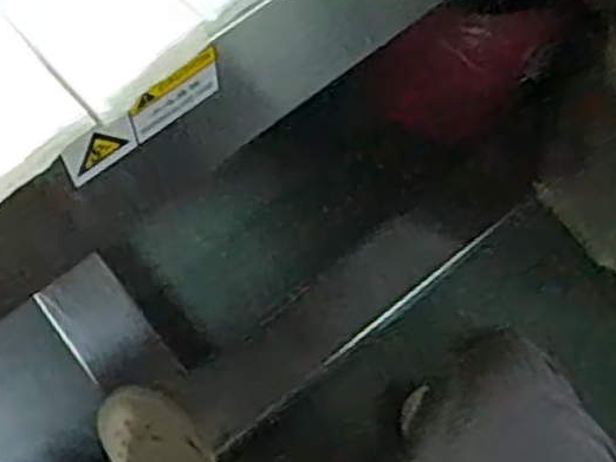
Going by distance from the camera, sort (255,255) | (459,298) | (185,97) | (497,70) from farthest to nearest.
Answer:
1. (255,255)
2. (459,298)
3. (497,70)
4. (185,97)

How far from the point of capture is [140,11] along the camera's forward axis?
1.489 feet

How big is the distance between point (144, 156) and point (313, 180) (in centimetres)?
25.1

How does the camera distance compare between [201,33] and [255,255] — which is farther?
[255,255]

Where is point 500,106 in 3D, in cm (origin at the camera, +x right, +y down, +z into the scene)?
(23.1, -15.2, 111.8)

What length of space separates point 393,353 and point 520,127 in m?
0.34

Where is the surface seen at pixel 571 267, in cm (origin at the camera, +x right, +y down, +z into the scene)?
(33.0, 4.2, 120.9)

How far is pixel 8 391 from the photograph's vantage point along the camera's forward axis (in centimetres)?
120.2

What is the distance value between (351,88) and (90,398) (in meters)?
0.53

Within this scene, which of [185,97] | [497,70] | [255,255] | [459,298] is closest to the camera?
[185,97]

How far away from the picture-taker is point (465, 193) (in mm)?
1225

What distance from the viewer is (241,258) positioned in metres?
1.34

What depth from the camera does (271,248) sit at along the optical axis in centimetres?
133.7

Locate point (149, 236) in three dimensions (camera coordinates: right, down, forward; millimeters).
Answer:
(-238, 9, 1335)

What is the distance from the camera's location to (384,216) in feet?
4.23

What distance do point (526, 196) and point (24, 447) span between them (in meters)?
0.73

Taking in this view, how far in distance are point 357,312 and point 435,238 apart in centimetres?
16.2

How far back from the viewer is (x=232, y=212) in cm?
132.6

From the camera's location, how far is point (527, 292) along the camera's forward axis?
121.2 cm

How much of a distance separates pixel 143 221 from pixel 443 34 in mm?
518

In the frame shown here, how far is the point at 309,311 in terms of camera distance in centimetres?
135.1

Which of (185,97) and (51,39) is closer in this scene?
(51,39)

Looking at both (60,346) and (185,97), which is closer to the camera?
(185,97)
